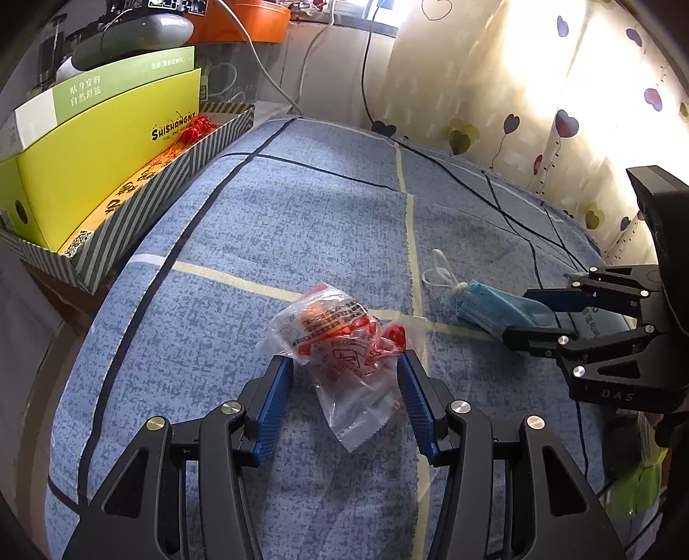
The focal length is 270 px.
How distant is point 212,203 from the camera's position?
177 mm

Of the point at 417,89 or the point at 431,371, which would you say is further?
the point at 417,89

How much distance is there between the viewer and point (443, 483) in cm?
10.2

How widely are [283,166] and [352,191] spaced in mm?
73

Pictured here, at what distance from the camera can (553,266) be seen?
265 mm

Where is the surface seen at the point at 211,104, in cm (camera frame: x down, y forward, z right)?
(-27.9, 29.2, -19.8)

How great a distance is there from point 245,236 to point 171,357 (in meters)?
0.093

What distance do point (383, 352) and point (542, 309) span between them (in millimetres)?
136

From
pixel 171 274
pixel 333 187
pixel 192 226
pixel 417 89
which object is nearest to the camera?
pixel 171 274

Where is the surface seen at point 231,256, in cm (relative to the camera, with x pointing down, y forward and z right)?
(-2.0, 15.4, -6.9)

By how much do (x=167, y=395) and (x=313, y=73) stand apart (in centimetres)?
56.9

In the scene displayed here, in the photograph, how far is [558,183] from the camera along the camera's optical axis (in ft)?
1.404

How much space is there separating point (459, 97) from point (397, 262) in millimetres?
381

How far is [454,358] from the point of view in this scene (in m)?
0.151

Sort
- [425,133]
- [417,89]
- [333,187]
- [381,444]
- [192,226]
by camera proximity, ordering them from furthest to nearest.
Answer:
[425,133] → [417,89] → [333,187] → [192,226] → [381,444]

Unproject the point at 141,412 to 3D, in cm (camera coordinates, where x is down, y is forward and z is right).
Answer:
(5.6, 8.4, -9.1)

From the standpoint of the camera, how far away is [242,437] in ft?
0.221

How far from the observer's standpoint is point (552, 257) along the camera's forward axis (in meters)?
0.277

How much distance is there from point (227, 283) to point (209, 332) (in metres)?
0.033

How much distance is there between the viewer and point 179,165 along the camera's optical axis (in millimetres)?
181

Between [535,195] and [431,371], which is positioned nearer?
[431,371]

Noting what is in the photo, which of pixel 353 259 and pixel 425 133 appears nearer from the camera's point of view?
pixel 353 259

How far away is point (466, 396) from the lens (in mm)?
137
